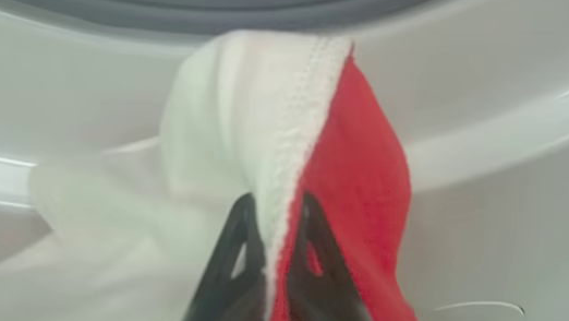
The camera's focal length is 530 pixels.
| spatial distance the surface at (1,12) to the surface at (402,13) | 5.8 inches |
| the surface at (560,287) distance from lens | 11.8 inches |
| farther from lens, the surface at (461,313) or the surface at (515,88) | the surface at (461,313) |
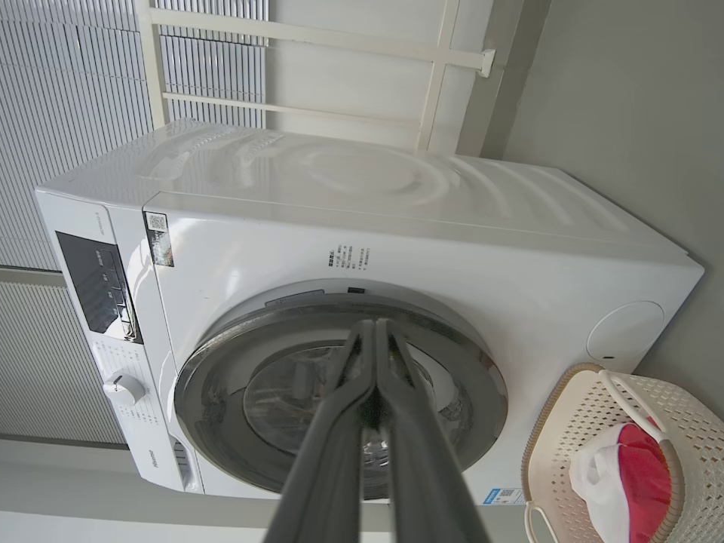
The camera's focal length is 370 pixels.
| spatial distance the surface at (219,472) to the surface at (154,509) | 64.7 inches |
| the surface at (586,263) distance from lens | 18.1 inches |
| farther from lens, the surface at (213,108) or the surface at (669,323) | the surface at (213,108) |
